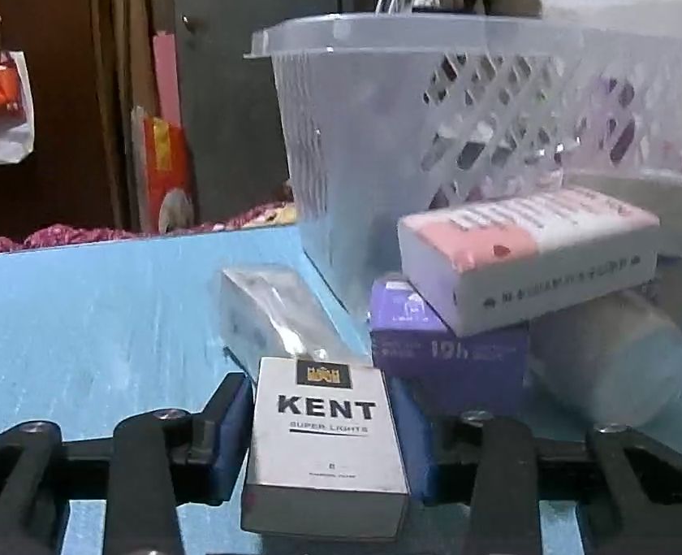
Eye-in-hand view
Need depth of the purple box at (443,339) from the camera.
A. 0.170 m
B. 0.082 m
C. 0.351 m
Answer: A. 0.170 m
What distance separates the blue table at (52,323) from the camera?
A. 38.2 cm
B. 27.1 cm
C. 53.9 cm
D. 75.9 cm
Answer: B. 27.1 cm
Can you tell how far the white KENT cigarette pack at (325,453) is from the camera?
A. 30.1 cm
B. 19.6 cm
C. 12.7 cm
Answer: C. 12.7 cm
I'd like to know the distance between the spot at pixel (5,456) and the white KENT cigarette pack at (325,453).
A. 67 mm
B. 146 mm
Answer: A. 67 mm
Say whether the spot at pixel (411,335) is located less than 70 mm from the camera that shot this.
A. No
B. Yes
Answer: A. No
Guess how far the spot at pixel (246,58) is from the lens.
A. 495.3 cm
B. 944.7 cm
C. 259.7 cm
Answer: C. 259.7 cm
